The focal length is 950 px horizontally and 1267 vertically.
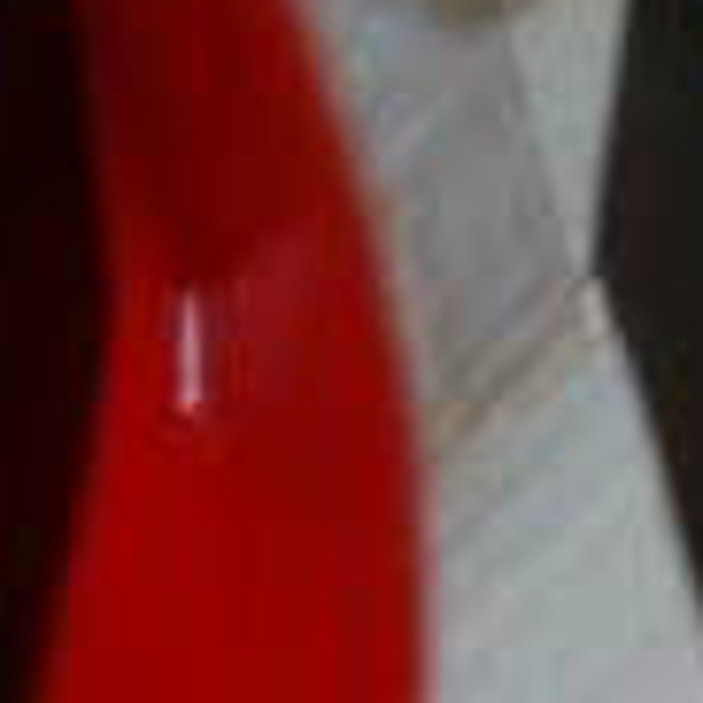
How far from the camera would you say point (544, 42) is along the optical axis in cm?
8.8

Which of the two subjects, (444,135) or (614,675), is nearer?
(444,135)

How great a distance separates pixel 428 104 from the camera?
8.8cm

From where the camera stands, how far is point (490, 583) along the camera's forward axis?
0.373 feet

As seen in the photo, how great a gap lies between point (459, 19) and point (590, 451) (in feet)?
0.14

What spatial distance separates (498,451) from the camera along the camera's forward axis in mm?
106

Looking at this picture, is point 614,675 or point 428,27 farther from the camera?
point 614,675

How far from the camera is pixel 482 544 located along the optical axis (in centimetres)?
11.1

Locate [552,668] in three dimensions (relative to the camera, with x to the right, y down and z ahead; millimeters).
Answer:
(25, 30, 123)

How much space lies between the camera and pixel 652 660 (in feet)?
0.42

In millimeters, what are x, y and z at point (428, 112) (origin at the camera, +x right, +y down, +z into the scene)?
(7, -17, 88)

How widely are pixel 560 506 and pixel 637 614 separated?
20 mm

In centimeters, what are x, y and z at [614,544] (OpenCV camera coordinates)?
(3.2, 1.7, 11.7)

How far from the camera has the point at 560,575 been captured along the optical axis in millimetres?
117

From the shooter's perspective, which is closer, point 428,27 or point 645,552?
point 428,27

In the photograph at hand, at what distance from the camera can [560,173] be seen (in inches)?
3.75

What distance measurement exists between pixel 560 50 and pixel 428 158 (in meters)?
0.01

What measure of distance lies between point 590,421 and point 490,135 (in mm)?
30

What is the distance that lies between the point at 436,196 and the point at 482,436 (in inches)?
0.90

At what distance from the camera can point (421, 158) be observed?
9.0 cm
